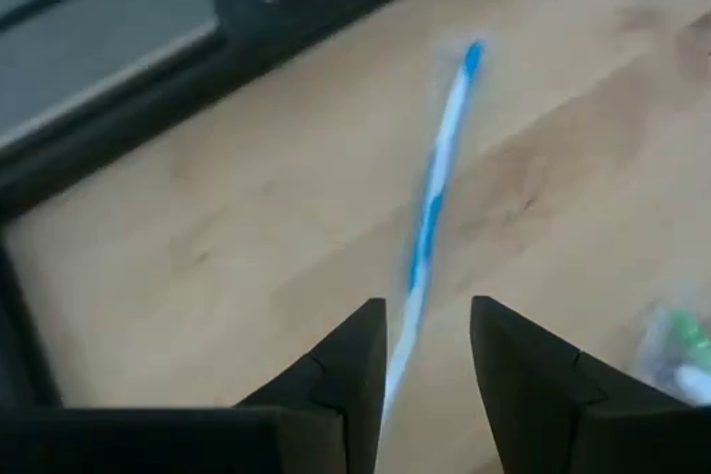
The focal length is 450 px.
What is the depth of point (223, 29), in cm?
19.5
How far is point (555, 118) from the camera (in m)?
0.198
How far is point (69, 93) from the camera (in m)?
0.205
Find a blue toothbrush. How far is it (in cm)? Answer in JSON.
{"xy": [430, 214], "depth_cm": 18.8}
